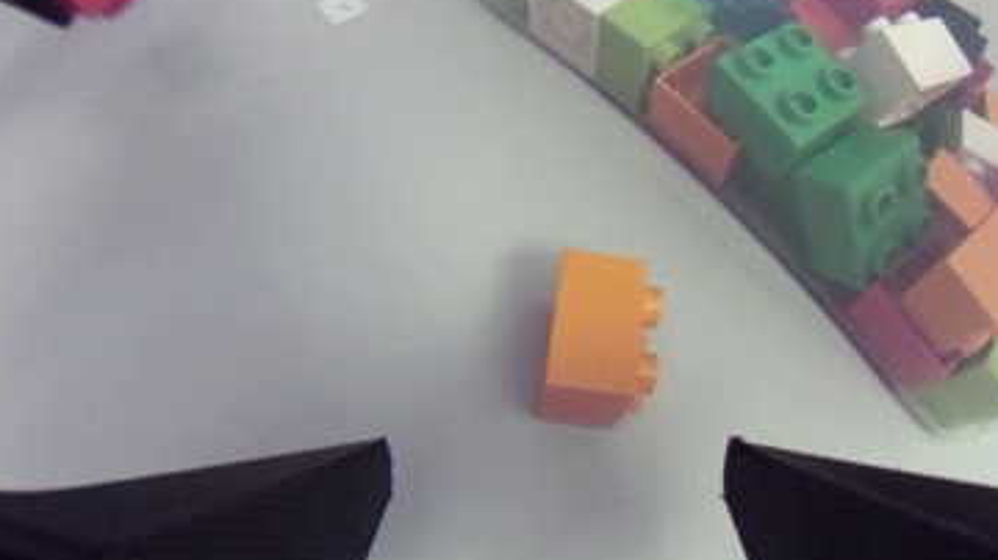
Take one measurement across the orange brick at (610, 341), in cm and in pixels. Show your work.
True size ≈ 2.2 cm
Opposite edges: (547, 332), (648, 347)
Size in the image = √((648 − 547)² + (347 − 332)²) = 102 px
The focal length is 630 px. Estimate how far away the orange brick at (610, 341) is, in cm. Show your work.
Distance = focal length × true size / size in the image = 630 × 2.2 / 102 = 13.6 cm
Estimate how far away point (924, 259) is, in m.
0.123
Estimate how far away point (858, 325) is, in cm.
16.0
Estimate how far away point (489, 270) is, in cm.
17.1
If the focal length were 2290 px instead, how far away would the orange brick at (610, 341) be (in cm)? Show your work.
Distance = focal length × true size / size in the image = 2290 × 2.2 / 102 = 49.4 cm
